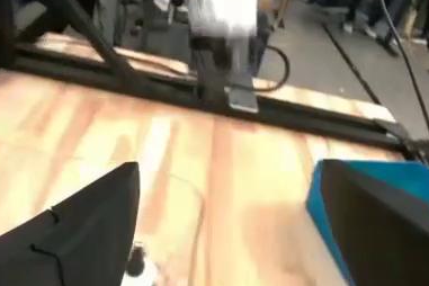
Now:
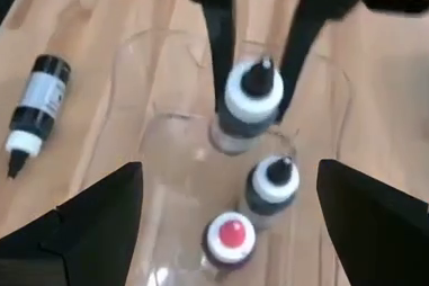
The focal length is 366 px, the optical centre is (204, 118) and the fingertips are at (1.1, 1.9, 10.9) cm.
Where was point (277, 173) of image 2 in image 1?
[134, 262]
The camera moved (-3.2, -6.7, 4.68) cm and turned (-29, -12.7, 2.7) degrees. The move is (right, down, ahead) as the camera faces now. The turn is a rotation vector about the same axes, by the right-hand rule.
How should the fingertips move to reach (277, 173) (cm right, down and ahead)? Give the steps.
Same point in image 1: (134, 262)
Lens distortion: small
Corrected for the turn = (134, 262) rotated by (29, 12.7, -2.7) degrees = (221, 69)
Disparity in y = 69 - 173 = -104 px
Pixels from centre = 69 - 118 = -49 px
Depth = (focal length · move down - pixels from centre · move ahead) / disparity = (366 · (-6.7) - (-49) · 4.68) / (-104) = (-2452.2 - (-229.32)) / (-104) = -2222.88 / (-104) = 21.4 cm
Right of the camera = (x - centre x) · depth / focal length = (277 - 204) · 21.4 / 366 = 4.3 cm
Down from the camera = (y - centre y) · depth / focal length = (173 - 118) · 21.4 / 366 = 3.2 cm
From the fingertips = (right, down, depth) - fingertips = (4.3, 3.2, 21.4) - (1.1, 1.9, 10.9) = (3.2, 1.3, 10.5) cm
Would the fingertips close on that exact spot? no
